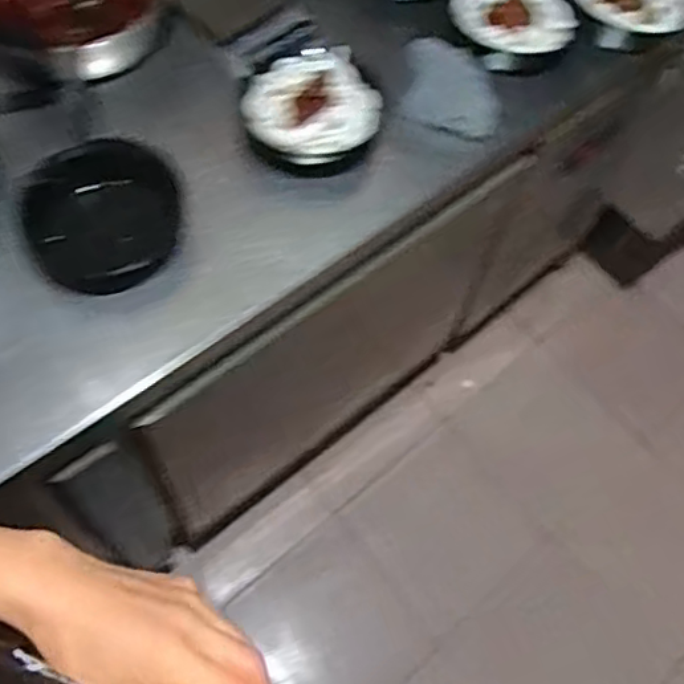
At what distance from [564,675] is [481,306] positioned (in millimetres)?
709

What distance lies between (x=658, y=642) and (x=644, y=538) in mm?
187

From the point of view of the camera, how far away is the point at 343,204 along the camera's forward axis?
0.862 m

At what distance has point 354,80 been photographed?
2.844 ft

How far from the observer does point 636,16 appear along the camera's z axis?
3.199 ft

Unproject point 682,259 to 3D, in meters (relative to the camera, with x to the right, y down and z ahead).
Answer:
(0.869, -0.216, 1.918)

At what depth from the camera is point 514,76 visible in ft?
3.171

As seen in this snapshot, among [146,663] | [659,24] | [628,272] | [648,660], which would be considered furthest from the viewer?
[628,272]

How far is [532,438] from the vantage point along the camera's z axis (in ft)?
5.243

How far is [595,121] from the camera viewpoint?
1.038m

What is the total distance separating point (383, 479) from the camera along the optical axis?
1567 millimetres

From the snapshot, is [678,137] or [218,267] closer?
[218,267]

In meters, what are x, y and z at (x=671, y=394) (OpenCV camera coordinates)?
(0.716, 0.109, 1.662)

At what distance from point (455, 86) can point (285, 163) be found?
23.9 centimetres

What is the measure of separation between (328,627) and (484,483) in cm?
41.7

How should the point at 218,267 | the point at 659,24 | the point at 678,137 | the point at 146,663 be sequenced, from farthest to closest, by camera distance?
the point at 678,137 → the point at 659,24 → the point at 218,267 → the point at 146,663

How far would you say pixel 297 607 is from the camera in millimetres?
1463

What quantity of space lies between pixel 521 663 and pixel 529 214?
0.865m

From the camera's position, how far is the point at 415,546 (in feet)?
5.002

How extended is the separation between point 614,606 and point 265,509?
0.706 metres

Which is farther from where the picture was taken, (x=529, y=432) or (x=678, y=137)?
(x=529, y=432)

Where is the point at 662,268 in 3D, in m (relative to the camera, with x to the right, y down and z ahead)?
(0.820, -0.193, 1.924)

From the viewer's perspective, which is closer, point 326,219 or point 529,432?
point 326,219
